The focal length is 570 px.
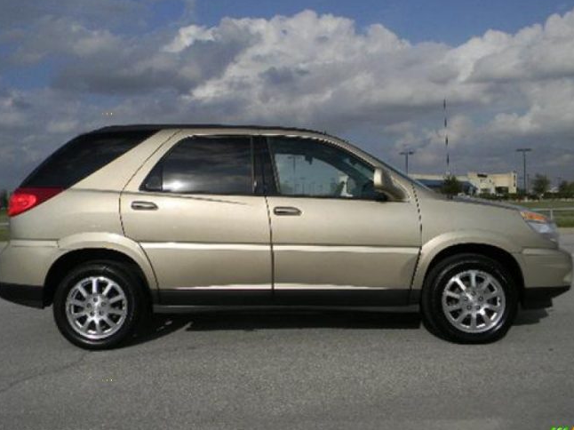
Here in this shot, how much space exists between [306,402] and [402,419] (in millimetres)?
624

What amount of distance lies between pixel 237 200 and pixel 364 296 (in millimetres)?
1338

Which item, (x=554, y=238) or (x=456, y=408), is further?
(x=554, y=238)

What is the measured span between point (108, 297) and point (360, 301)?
213cm

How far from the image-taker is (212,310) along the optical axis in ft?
15.9

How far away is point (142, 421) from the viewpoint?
338cm

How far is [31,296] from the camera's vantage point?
476 centimetres

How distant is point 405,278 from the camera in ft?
15.8

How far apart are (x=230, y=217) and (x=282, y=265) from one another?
0.59 meters

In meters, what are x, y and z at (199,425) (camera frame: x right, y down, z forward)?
(-0.51, 1.23, 3.34)

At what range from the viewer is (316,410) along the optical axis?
11.6ft

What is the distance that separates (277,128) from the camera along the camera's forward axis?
5123mm

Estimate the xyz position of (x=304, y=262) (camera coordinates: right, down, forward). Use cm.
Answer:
(14, 39, 472)

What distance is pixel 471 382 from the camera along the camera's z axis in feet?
13.1

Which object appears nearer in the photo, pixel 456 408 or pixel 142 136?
pixel 456 408

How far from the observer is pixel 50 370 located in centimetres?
436

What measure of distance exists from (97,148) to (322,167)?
199 centimetres

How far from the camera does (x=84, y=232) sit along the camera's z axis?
15.4 feet

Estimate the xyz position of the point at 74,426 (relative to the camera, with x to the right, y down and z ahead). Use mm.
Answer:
(-1246, 1234, 3331)

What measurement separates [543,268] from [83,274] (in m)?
3.92

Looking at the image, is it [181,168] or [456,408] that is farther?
[181,168]
